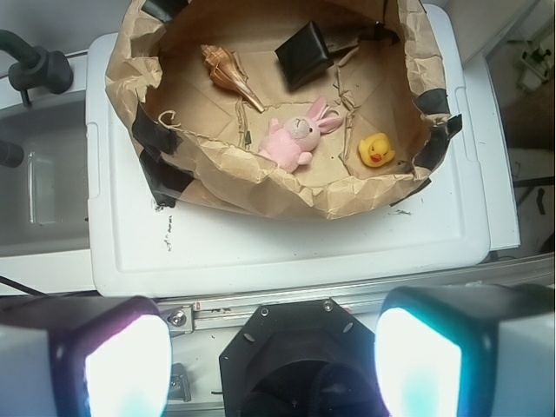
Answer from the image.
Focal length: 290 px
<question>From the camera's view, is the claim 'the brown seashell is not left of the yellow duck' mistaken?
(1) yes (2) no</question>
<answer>(1) yes</answer>
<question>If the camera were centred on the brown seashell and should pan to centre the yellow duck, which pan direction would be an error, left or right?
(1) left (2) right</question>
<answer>(1) left</answer>
